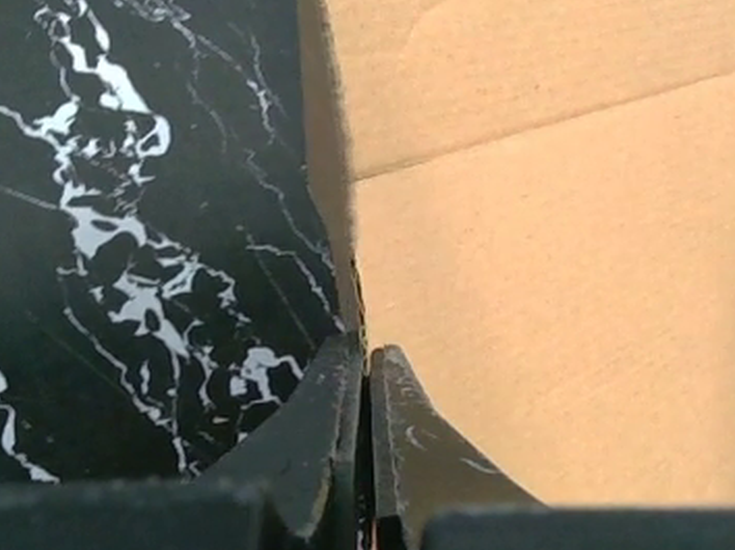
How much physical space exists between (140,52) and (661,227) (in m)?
0.24

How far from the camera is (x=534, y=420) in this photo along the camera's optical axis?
0.704 feet

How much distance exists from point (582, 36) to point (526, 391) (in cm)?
9.2

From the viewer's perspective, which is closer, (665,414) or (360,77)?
(360,77)

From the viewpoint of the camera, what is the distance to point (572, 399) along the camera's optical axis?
0.738 ft

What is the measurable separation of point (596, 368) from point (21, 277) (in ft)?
0.67

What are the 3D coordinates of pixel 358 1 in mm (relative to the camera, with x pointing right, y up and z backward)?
(-2, 54, -158)

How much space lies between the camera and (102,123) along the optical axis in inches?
13.27

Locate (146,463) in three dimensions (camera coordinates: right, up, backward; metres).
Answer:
(-0.079, -0.067, -0.290)

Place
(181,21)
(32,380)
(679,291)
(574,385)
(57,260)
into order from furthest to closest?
(181,21), (57,260), (32,380), (679,291), (574,385)

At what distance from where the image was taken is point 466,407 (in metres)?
0.20

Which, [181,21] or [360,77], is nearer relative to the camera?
[360,77]

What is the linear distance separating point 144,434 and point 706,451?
7.86 inches

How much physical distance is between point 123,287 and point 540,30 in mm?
193

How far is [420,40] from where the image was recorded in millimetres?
169

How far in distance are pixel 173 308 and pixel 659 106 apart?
192 millimetres

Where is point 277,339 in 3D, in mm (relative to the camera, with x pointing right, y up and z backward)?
(-37, -26, -333)

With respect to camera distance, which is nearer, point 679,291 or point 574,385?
point 574,385

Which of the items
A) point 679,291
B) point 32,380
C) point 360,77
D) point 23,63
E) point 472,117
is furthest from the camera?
point 23,63

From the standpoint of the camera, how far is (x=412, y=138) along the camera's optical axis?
17.6cm

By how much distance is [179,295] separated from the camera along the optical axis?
0.32m

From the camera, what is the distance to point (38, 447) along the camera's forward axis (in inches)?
10.90

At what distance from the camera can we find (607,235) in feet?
0.75
